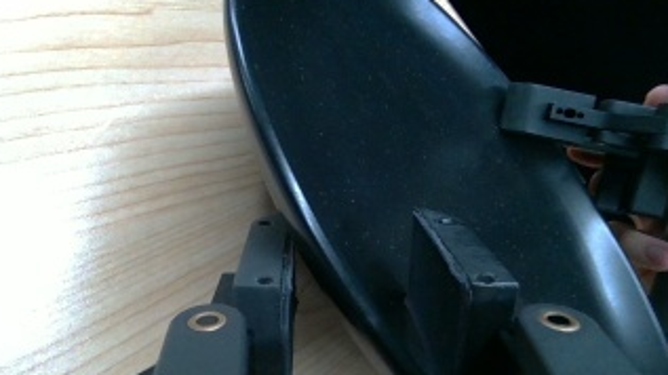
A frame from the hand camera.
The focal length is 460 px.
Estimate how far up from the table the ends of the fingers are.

5.0 cm

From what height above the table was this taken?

12.5 cm

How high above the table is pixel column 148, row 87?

0.0 cm

